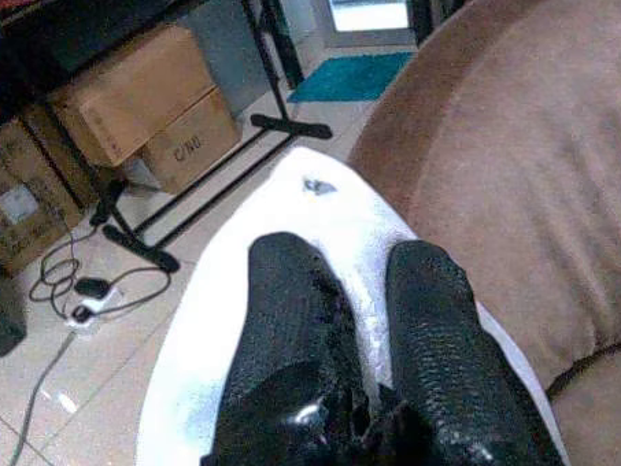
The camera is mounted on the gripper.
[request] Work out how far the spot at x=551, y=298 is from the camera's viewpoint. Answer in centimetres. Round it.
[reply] Around 47 centimetres.
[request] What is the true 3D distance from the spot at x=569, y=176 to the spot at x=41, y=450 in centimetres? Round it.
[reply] Around 115 centimetres.
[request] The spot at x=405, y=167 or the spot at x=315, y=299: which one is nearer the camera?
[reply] The spot at x=315, y=299.
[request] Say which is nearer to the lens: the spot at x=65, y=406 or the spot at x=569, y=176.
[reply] The spot at x=569, y=176.
